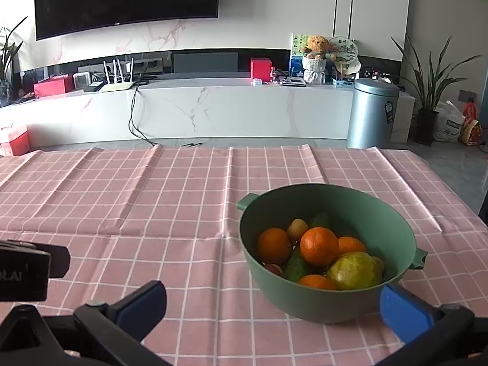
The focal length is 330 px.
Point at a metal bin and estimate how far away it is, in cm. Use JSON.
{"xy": [370, 112], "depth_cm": 162.9}
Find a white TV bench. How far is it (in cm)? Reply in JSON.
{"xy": [213, 106], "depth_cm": 178.1}
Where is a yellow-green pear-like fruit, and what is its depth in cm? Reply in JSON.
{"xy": [354, 271], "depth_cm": 33.1}
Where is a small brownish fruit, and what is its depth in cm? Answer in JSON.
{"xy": [297, 229], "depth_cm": 38.8}
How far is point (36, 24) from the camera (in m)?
1.453
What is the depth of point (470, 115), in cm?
208.1
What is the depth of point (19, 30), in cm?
151.3
